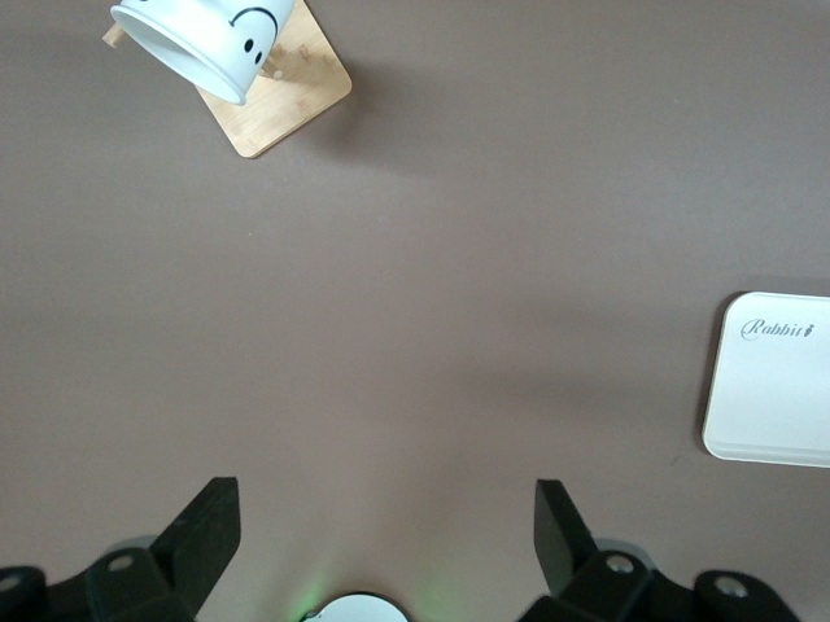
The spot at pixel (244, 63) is 26.2 centimetres above the table.
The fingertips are 48.2 centimetres off the table.
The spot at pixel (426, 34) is 0.0 centimetres above the table.
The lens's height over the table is 63.2 centimetres.
